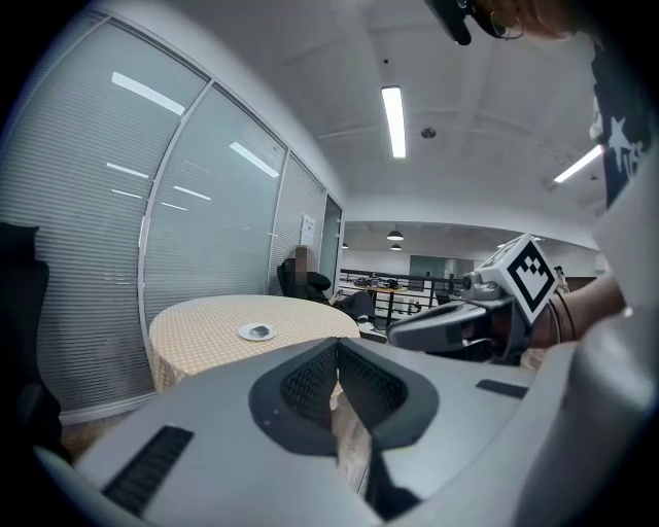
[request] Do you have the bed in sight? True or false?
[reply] False.
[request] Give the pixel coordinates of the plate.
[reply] 256,332
